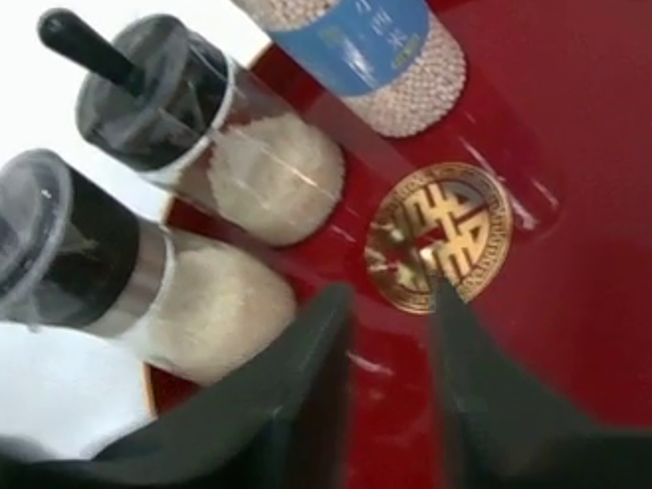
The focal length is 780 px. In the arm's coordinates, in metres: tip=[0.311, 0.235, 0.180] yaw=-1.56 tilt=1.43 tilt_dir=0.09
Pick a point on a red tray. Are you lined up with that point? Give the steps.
Red tray: pixel (631, 101)
Going straight down, the gripper lands at: (629, 455)
Gap right in the image ≈ 0.023 m
Gap up in the image ≈ 0.137 m
Image right, in the arm's axes = (cos(yaw), sin(yaw)) = (cos(-1.56), sin(-1.56)) = (0.011, -1.000)
Image up, in the arm's axes = (-sin(yaw), cos(yaw)) = (1.000, 0.011)
Move = gap right × image right + gap up × image up = 0.023 × (0.011, -1.000) + 0.137 × (1.000, 0.011) = (0.137, -0.021) m
New position = tip + move = (0.311, 0.235) + (0.137, -0.021) = (0.448, 0.214) m
Length of the move = √(0.137² + (-0.021)²) = 0.139 m
Lined up (within 0.02 m)? 0.139 ≥ 0.02, so no
